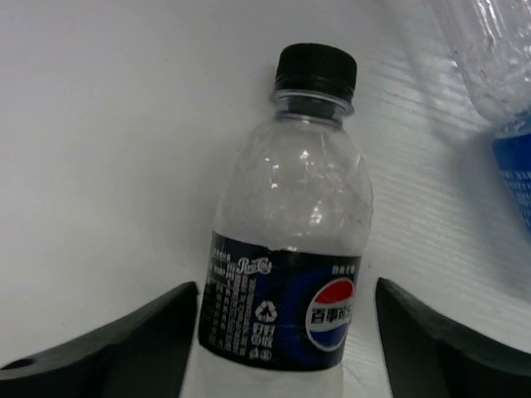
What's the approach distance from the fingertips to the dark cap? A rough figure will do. 2 in
